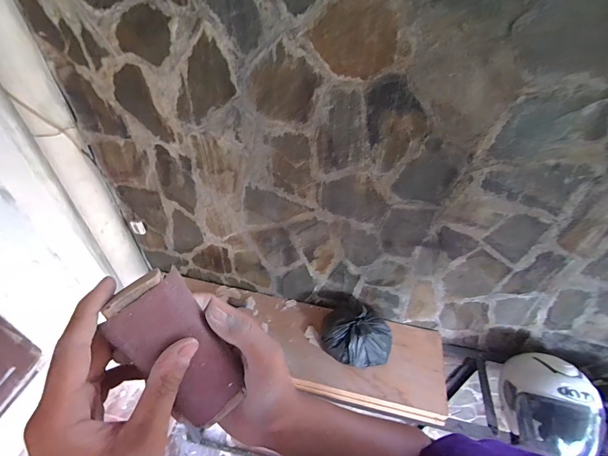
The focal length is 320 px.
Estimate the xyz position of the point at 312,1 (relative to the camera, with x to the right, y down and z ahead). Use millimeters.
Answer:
(17, -427, 600)

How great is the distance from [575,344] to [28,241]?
2415mm

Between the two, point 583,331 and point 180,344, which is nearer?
point 180,344

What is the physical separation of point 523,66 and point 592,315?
927 millimetres

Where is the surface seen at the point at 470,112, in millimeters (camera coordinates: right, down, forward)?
(349, -241, 659)

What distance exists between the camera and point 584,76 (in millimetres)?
550

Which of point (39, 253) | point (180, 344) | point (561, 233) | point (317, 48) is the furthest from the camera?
point (39, 253)

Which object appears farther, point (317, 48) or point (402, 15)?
point (317, 48)

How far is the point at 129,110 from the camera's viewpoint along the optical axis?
0.860 metres

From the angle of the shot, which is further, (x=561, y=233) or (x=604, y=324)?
(x=604, y=324)

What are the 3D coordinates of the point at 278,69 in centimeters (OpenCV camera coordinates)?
(-5.5, -34.8, 69.8)

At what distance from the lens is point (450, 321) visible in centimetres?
117.2

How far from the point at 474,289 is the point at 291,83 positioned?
2.814 feet

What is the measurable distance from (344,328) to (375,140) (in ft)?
2.047

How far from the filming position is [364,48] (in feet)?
2.071

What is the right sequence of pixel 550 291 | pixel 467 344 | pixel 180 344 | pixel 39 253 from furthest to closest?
pixel 39 253, pixel 467 344, pixel 550 291, pixel 180 344

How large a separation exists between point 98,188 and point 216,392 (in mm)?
1040

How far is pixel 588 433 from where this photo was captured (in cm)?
101.3

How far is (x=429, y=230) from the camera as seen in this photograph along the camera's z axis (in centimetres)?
90.8

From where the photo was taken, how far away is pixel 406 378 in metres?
1.092

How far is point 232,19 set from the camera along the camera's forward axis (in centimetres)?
65.3

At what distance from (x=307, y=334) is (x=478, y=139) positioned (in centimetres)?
84.7

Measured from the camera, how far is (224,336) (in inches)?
8.79
